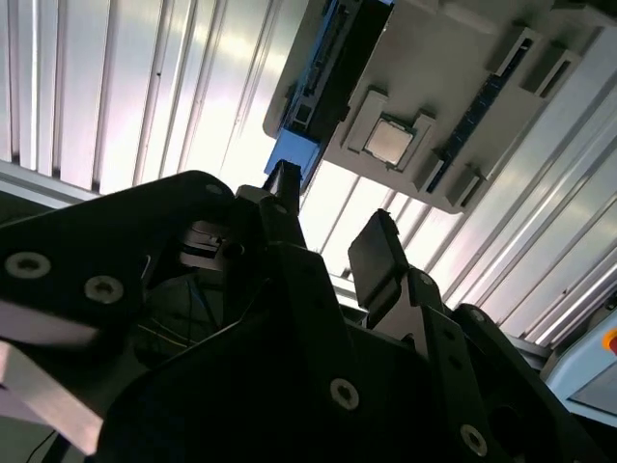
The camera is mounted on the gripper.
What's the camera depth reading for the point at column 93, row 245? Roughly 0.072 m
What's the camera depth reading for the point at column 275, row 278? Roughly 0.087 m
What's the camera depth reading for the disk at column 322, row 77? Roughly 0.178 m
What's the camera depth reading for the point at column 325, row 379? Roughly 0.064 m
